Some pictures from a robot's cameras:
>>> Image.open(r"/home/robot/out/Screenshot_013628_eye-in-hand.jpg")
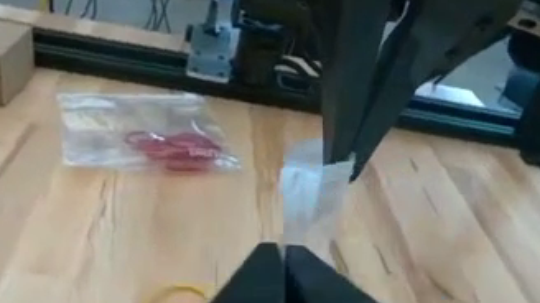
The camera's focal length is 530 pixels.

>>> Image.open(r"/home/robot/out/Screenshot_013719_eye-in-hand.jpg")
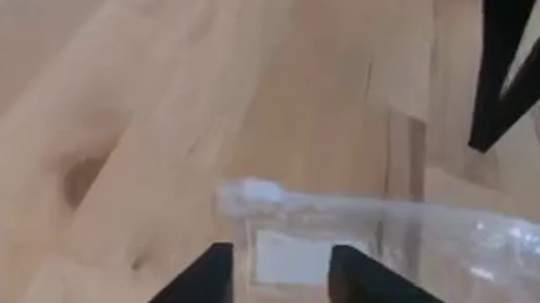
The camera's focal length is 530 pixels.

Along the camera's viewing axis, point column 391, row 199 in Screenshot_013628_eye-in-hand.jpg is 53 cm out.
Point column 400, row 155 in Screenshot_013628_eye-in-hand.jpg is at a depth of 62 cm.
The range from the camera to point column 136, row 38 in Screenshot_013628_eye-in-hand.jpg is 73 cm.
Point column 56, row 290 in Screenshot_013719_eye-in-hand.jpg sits 17 cm from the camera.
